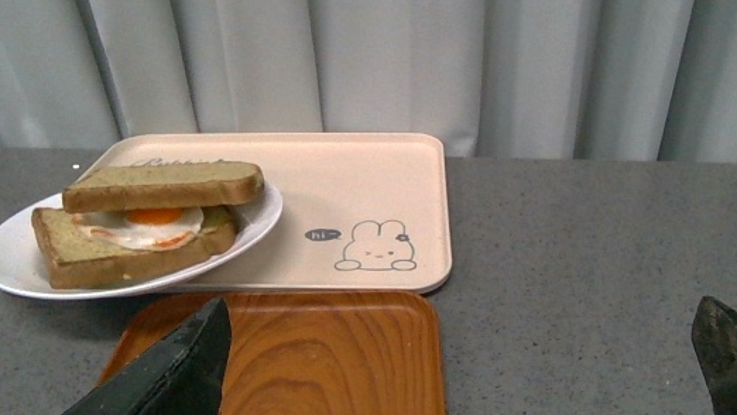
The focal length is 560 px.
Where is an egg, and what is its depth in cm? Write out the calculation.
Location: (144, 227)
Endpoints: (81, 232), (200, 228)
Span in pixels = sqrt((200 - 81)^2 + (232 - 228)^2) = 119 px
True span ≈ 8.8 cm
Distance = focal length * true span / span in pixels = 560 * 8.8 / 119 = 41.4 cm
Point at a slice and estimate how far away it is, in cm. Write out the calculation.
Location: (113, 188)
Endpoints: (63, 191), (263, 180)
Span in pixels = sqrt((263 - 63)^2 + (191 - 180)^2) = 200 px
True span ≈ 14.8 cm
Distance = focal length * true span / span in pixels = 560 * 14.8 / 200 = 41.4 cm
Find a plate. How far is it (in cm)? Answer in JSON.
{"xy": [10, 261], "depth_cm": 43.2}
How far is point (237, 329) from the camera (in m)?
0.41
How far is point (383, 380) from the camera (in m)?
0.37
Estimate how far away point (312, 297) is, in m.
0.43
